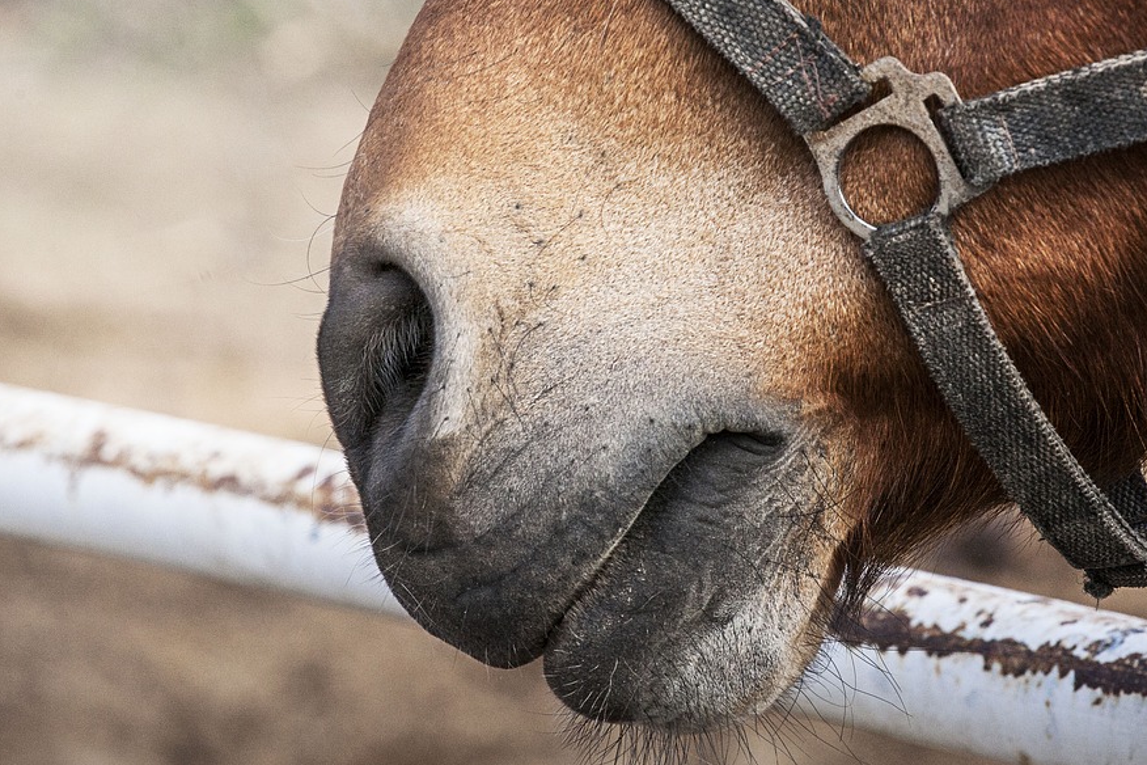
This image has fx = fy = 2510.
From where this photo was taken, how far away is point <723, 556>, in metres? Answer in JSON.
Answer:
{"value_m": 0.771}
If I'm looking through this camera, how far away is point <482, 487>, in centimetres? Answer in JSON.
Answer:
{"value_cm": 76.5}
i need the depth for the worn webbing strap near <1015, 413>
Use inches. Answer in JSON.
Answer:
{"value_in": 30.4}
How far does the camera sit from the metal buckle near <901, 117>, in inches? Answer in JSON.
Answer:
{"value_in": 29.1}
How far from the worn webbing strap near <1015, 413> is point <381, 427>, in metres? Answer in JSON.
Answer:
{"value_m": 0.198}
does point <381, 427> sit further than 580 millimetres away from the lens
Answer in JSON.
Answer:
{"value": true}
